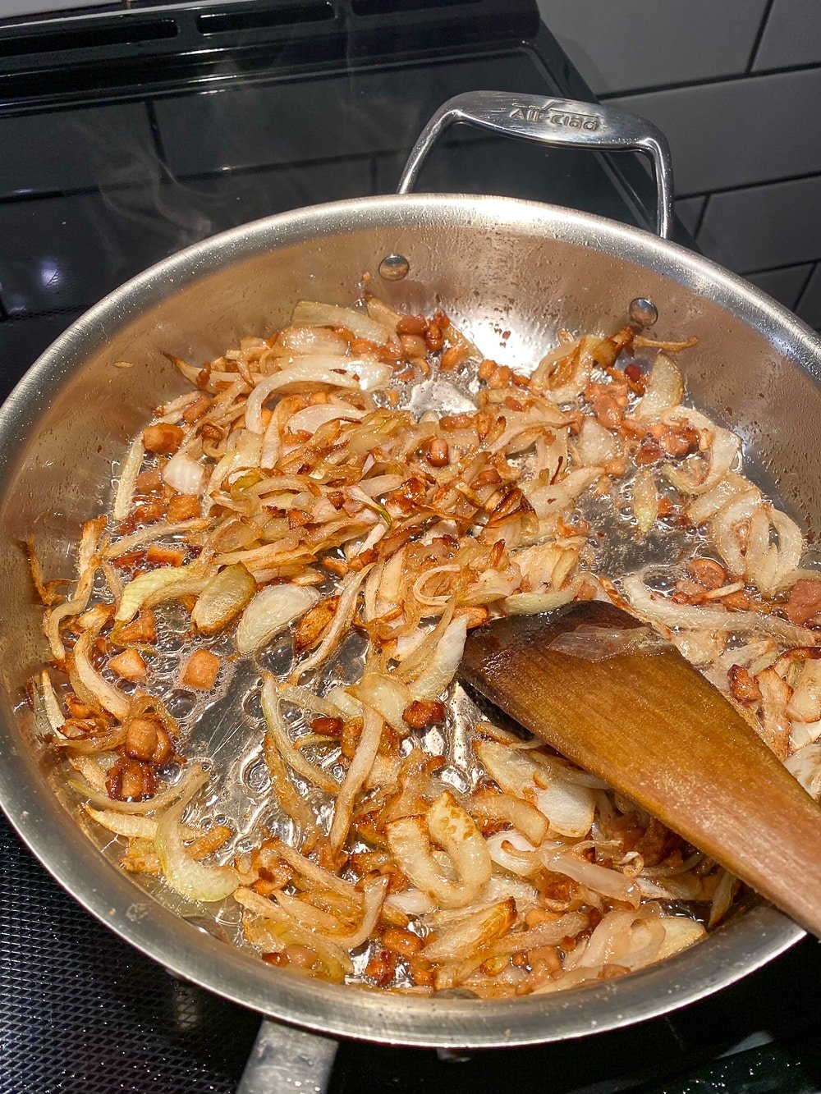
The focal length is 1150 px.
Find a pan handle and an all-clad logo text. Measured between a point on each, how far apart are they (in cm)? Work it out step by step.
Pan handle: at (552, 132), depth ~ 50.4 cm
All-clad logo text: at (555, 116), depth ~ 50.8 cm
Gap in the image plane ~ 0.9 cm
Depth gap = 50.8 - 50.4 = 0.4 cm
Distance = sqrt(gap in the image plane**2 + depth gap**2) = sqrt(0.9**2 + 0.4**2) = 1.0 cm
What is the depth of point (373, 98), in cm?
60.4
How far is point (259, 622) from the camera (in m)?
0.458
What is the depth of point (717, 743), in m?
0.394
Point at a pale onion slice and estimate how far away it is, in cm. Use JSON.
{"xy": [356, 777], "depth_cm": 41.8}
